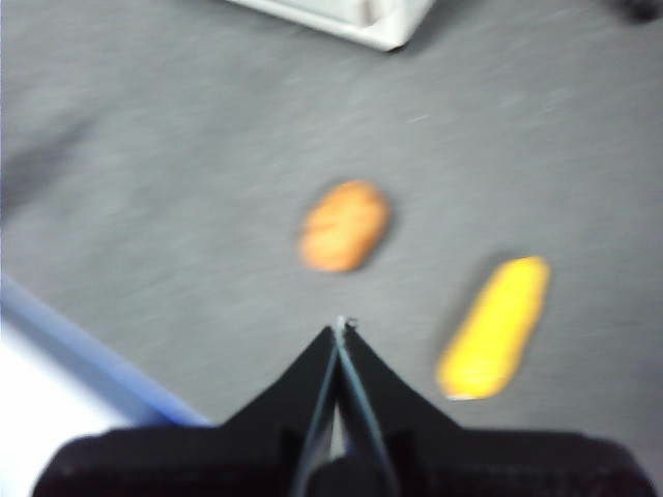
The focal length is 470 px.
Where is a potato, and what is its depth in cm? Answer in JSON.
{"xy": [346, 224], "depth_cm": 41.0}
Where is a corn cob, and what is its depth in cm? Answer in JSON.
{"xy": [496, 326], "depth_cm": 37.1}
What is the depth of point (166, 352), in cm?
43.0
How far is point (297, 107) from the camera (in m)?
0.545
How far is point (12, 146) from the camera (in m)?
0.560
